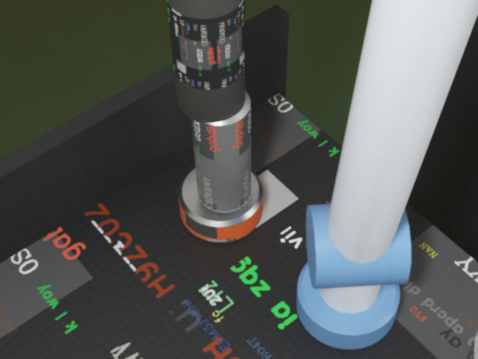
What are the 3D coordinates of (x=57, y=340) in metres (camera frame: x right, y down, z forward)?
(-0.168, 0.149, 0.784)

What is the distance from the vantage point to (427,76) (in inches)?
18.10

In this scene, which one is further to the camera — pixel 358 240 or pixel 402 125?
pixel 358 240

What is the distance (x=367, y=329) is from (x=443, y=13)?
0.400m

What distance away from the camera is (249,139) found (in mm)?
766

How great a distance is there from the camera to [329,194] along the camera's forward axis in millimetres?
885

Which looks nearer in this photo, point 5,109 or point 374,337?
point 374,337

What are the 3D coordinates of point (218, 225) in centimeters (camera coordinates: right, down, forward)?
(-2.0, 4.5, 82.3)

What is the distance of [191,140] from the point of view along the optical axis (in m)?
0.922

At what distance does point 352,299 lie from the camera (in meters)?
0.739

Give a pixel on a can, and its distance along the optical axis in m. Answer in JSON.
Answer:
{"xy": [224, 161], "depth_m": 0.763}

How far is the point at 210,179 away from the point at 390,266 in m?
0.193

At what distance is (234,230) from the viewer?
2.732ft

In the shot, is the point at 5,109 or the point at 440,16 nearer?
the point at 440,16

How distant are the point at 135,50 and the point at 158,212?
4.179 feet

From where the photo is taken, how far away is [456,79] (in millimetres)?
1235

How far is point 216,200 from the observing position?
0.811m

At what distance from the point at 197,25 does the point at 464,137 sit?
0.755 meters
